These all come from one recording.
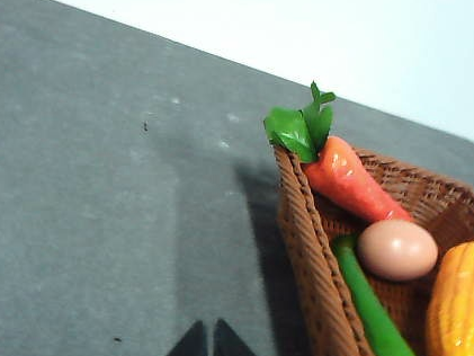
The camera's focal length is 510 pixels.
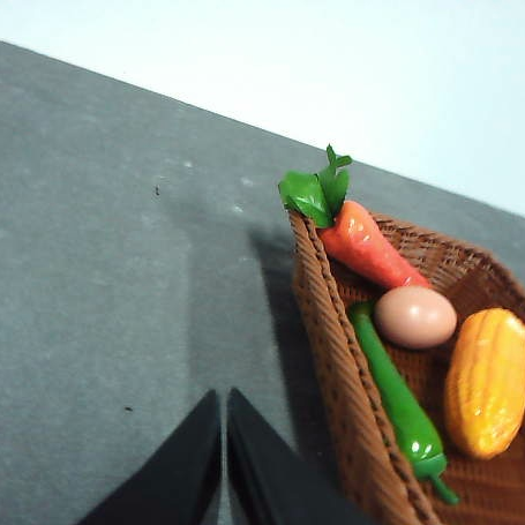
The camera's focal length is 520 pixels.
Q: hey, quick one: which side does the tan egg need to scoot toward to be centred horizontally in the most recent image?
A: Left
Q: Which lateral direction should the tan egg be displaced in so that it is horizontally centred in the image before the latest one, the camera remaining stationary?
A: Left
